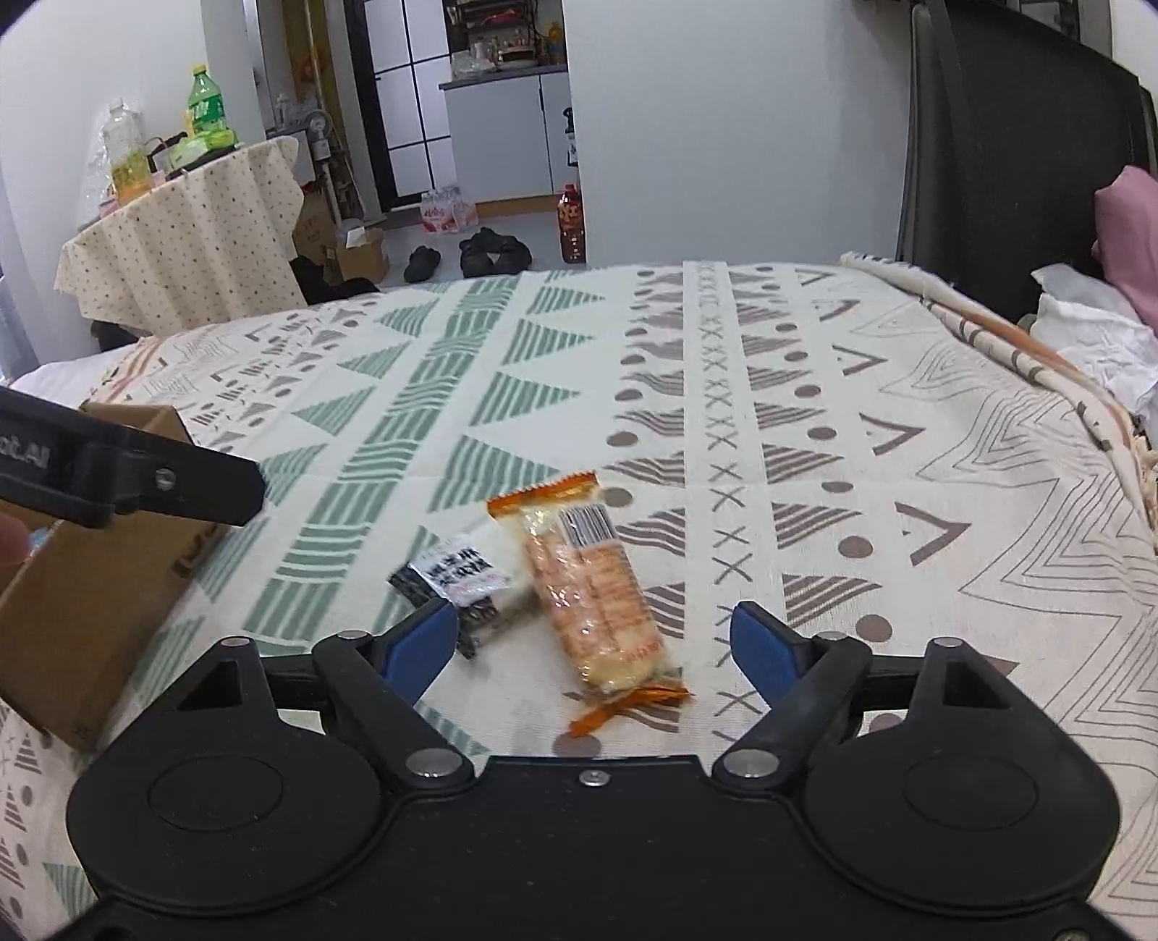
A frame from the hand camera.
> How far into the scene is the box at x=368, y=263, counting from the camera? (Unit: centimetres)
Approximately 190.3 centimetres.
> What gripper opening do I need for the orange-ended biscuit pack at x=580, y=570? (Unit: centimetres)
3.8 centimetres or so.
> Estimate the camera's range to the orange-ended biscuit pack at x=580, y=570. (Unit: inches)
Roughly 8.2 inches from the viewpoint.
